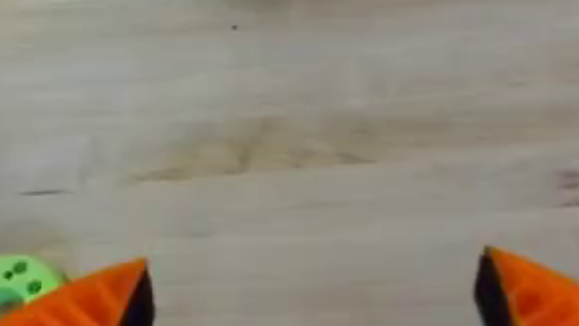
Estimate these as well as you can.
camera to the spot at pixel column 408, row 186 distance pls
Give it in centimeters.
about 47.7 centimeters
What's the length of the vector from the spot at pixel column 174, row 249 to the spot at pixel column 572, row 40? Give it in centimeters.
about 31.2 centimeters
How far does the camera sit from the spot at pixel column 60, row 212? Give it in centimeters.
about 51.1 centimeters
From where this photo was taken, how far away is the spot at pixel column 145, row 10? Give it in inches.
about 23.6 inches
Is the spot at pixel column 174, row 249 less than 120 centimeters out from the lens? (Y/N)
Y
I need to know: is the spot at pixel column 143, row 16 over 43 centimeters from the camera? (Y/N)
Y
